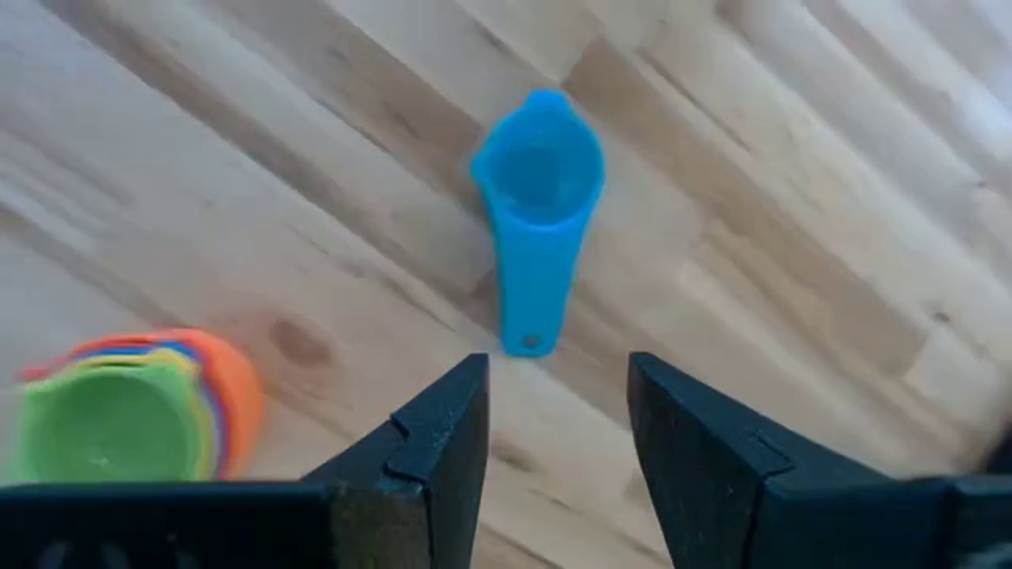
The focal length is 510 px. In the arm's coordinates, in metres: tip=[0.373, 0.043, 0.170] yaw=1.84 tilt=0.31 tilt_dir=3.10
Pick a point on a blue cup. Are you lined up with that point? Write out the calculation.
Blue cup: at (538, 214)
Going straight down, the gripper lands at: (506, 302)
Gap right in the image ≈ 0.016 m
Gap up in the image ≈ 0.047 m
Image right, in the arm's axes = (cos(yaw), sin(yaw)) = (cos(1.84), sin(1.84)) = (-0.266, 0.964)
Image up, in the arm's axes = (-sin(yaw), cos(yaw)) = (-0.964, -0.266)
Move = gap right × image right + gap up × image up = 0.016 × (-0.266, 0.964) + 0.047 × (-0.964, -0.266) = (-0.050, 0.003) m
Goal = tip + move = (0.373, 0.043) + (-0.050, 0.003) = (0.323, 0.046) m
Length of the move = √((-0.050)² + 0.003²) = 0.050 m
Lined up (within 0.02 m)? 0.050 ≥ 0.02, so no
